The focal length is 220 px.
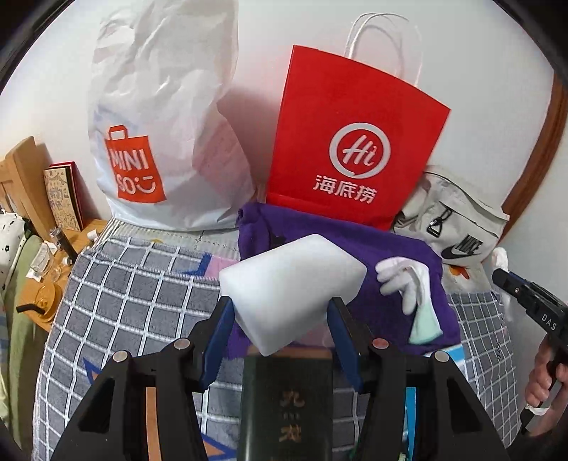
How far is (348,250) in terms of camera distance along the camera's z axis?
1.120ft

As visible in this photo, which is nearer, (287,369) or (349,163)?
(287,369)

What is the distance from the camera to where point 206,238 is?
310 millimetres

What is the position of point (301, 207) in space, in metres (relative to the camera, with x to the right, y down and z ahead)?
(0.033, -0.062, 0.340)

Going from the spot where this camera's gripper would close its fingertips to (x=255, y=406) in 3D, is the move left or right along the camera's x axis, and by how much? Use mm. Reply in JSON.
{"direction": "left", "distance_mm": 20}

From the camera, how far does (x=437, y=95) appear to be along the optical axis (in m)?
0.253

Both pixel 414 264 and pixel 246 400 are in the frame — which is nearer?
pixel 246 400

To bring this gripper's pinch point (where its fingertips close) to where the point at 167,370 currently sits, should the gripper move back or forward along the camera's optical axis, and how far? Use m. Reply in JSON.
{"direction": "back", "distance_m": 0.074}

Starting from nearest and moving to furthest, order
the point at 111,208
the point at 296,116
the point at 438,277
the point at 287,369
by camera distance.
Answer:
the point at 287,369, the point at 296,116, the point at 111,208, the point at 438,277

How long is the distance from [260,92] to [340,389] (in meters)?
0.433

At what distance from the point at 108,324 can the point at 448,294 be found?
0.561m

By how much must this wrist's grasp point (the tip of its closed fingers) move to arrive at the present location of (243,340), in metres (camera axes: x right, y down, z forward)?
(-0.036, 0.056, 0.065)

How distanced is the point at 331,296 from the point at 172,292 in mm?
210

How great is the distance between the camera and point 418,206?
34.1 centimetres

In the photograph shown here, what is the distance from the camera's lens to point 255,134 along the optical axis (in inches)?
13.37

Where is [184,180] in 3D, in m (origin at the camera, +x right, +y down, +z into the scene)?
(-0.103, -0.071, 0.211)

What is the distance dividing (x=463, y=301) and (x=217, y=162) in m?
0.510

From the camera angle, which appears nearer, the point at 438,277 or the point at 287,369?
the point at 287,369

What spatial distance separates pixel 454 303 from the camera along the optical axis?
0.314 meters

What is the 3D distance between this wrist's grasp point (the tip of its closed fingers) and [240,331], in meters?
0.091

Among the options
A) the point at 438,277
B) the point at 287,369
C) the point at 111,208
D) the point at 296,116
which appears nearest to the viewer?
the point at 287,369

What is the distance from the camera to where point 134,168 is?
190 mm

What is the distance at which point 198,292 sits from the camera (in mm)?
254

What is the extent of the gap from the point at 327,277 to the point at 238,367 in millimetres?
158

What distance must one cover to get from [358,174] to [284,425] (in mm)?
307

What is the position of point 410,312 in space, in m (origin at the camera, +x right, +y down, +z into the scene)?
(0.188, 0.095, 0.264)

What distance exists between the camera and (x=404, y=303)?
0.269m
